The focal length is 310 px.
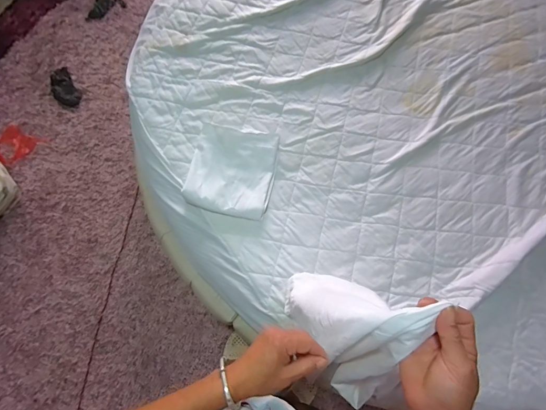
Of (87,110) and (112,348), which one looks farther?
(87,110)

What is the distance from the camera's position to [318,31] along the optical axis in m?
1.094

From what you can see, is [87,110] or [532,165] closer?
[532,165]

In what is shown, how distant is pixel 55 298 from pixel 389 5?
1739mm

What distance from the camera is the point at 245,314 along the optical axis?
0.874 meters

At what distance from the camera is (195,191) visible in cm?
87.8

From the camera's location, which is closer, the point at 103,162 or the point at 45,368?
the point at 45,368

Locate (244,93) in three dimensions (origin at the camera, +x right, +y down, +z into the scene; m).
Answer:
(-0.091, -0.358, 1.009)

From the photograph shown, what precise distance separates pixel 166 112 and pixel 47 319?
1005mm

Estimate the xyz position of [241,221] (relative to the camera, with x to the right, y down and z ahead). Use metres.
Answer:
(-0.091, 0.049, 0.897)

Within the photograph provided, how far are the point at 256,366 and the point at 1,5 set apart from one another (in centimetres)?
228.8

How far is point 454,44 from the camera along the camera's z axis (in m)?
1.087

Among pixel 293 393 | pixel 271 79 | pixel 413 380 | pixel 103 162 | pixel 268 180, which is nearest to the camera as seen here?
pixel 413 380

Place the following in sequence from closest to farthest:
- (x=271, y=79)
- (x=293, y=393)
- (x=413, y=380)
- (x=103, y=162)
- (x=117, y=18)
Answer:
(x=413, y=380) → (x=271, y=79) → (x=293, y=393) → (x=103, y=162) → (x=117, y=18)

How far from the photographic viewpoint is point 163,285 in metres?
1.310

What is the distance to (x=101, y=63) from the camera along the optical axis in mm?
1629

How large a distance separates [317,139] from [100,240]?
1.049 metres

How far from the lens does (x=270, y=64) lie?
3.456ft

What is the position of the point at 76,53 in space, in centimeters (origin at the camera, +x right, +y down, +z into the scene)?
(-100.9, -77.4, 162.4)

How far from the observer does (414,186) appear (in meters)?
0.917

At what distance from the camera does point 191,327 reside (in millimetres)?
1262

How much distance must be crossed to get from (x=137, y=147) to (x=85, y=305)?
28.96 inches

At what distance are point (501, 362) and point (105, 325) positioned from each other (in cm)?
134.7
